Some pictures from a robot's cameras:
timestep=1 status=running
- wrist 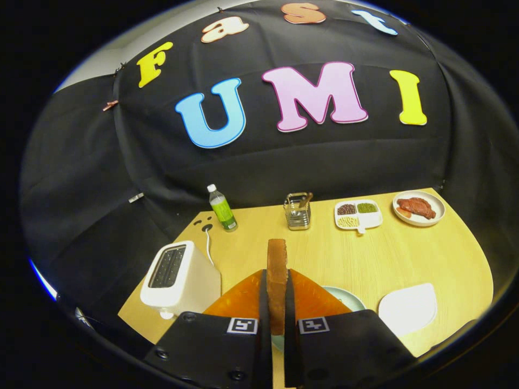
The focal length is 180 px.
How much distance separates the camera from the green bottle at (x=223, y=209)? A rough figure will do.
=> 64 centimetres
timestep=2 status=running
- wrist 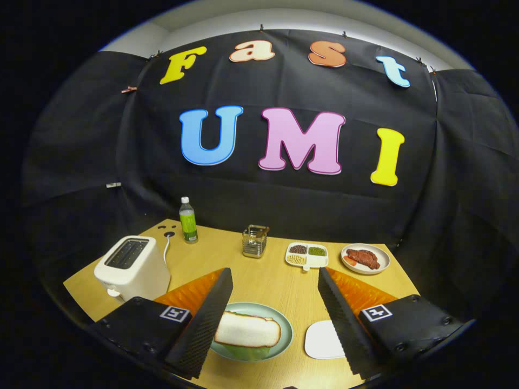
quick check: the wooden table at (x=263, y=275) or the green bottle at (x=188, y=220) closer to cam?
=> the wooden table
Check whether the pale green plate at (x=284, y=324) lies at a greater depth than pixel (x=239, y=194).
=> no
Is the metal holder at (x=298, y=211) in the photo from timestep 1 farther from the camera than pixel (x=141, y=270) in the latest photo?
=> yes
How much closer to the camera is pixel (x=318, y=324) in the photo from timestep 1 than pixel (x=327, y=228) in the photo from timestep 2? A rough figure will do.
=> 70 centimetres
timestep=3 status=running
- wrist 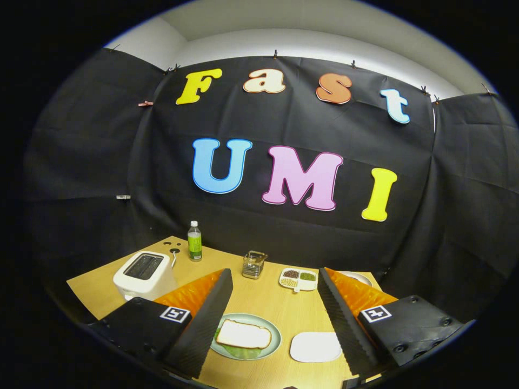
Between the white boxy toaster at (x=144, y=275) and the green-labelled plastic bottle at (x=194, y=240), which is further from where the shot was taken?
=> the green-labelled plastic bottle
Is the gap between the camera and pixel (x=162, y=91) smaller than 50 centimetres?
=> no
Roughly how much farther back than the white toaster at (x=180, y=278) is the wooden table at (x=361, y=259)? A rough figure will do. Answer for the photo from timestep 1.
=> 10 centimetres
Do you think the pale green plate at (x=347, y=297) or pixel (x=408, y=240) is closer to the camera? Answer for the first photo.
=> the pale green plate at (x=347, y=297)
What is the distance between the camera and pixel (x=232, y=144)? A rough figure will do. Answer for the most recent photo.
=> 85 centimetres
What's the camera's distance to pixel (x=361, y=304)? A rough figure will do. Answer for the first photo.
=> 24 centimetres
